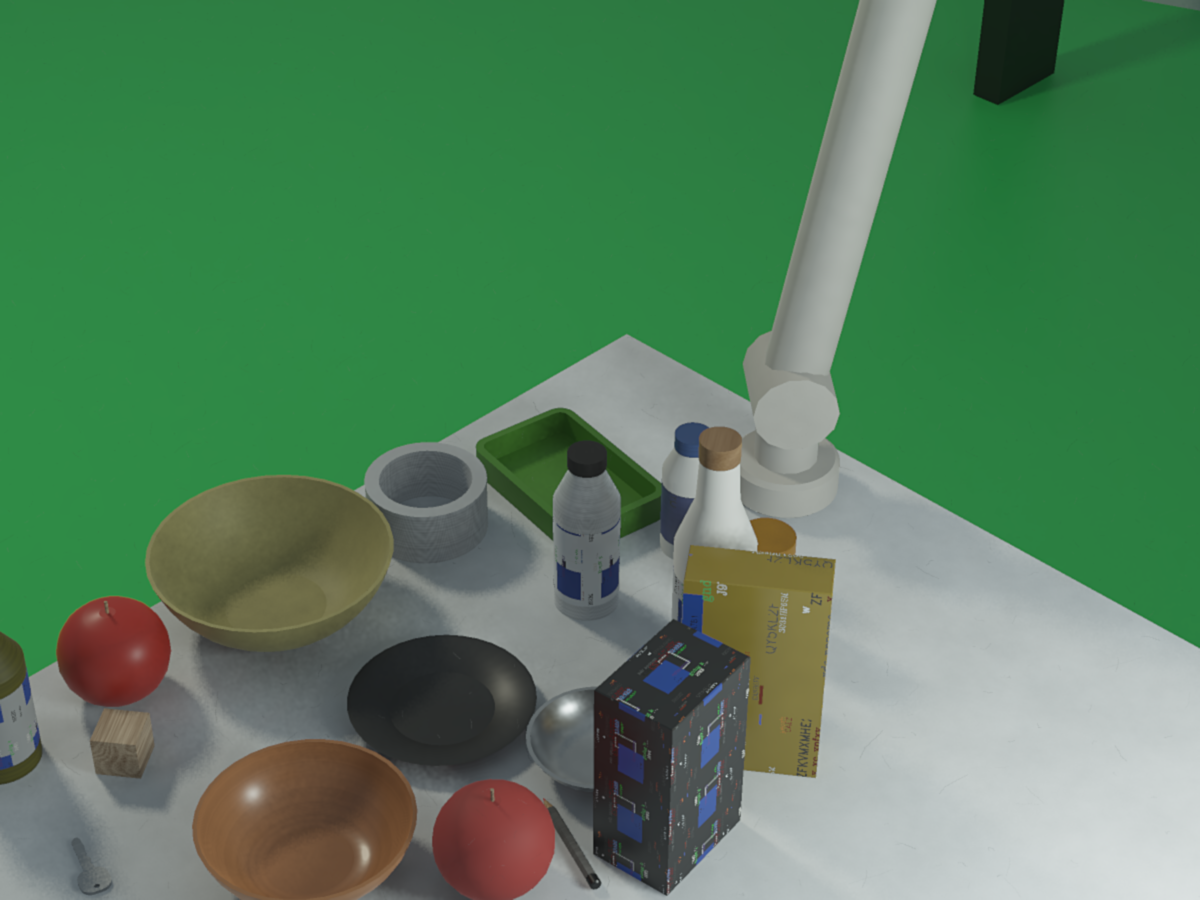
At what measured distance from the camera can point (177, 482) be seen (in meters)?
3.259

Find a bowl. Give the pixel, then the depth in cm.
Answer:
[305,822], 157.9 cm

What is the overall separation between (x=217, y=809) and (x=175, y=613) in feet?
0.615

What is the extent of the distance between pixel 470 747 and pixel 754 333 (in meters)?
2.015

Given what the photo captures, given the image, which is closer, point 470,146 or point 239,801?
point 239,801

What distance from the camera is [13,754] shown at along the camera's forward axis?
1.602 metres

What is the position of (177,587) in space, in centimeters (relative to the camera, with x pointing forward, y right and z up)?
(174.6, -32.8, -10.7)

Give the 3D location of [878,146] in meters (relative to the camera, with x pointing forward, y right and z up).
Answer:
(1.673, 0.207, 0.226)

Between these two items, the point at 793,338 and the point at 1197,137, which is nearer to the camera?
the point at 793,338

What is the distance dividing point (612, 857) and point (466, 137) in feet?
8.786

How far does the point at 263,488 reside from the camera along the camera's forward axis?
1805mm

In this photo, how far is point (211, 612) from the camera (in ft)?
5.754

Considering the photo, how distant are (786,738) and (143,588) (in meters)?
1.651

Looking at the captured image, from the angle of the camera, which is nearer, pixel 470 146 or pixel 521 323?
pixel 521 323

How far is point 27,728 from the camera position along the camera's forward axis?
1.603 metres

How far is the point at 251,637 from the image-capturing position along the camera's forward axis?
1.661m

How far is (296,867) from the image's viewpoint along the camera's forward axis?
154.6 cm

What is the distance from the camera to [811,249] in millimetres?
1732
